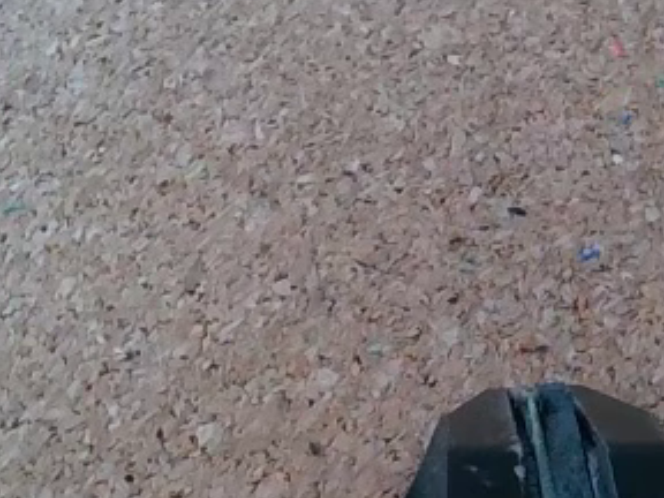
Estimate depth: pixel (653, 317). [inches] Write numbers in words.
Answer:
four inches
am i right that pixel (26, 201) is further from camera than pixel (275, 353)
Answer:
yes
Find the depth of pixel (104, 390). [inches] Write numbers in words.
Answer:
five inches
what depth is pixel (190, 144) at
[inches] Write numbers in words.
Answer:
six inches
camera to pixel (337, 47) distance pls
[inches] Write numbers in words.
Answer:
six inches
